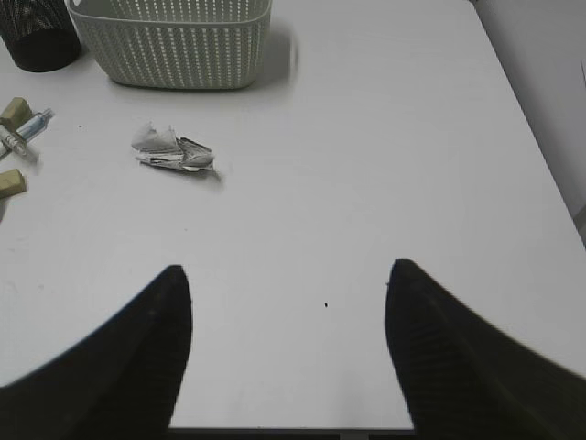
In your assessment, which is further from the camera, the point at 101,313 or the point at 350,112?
the point at 350,112

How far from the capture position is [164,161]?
1.432 feet

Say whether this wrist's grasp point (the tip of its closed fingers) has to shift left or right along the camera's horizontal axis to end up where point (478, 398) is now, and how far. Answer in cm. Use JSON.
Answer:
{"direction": "right", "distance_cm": 2.9}

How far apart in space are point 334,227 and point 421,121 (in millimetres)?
175

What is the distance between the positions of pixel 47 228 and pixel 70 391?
379mm

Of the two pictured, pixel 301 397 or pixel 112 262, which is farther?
pixel 112 262

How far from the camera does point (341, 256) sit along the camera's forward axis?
38.7 cm

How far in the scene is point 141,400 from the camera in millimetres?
83

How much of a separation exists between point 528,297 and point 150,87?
1.421 feet

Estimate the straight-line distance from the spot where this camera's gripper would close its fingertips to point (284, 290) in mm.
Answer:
250

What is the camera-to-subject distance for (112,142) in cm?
46.2

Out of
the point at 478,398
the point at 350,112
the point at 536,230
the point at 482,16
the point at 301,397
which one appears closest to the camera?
the point at 478,398

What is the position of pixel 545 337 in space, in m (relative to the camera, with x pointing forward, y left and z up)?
(0.349, -0.193, -0.104)

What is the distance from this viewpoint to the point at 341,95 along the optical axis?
517mm

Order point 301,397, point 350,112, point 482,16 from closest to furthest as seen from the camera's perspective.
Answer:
point 301,397 → point 350,112 → point 482,16

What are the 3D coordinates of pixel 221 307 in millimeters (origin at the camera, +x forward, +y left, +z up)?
(357, 59, -83)

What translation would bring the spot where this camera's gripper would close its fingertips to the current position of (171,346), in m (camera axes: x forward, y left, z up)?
(-0.019, 0.027, -0.007)

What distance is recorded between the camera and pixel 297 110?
50.0 centimetres

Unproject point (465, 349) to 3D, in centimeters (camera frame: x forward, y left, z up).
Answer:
(7.8, -3.0, -2.5)

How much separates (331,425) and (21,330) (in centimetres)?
24.1

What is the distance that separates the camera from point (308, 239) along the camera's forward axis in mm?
397

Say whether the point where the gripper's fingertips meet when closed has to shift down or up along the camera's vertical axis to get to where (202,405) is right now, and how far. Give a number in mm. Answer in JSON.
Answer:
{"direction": "down", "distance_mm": 115}

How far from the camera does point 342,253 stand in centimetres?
38.9

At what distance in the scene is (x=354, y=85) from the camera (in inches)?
20.83

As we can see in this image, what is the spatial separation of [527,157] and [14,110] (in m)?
0.523

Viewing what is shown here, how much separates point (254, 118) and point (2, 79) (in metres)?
0.295

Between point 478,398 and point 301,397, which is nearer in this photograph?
point 478,398
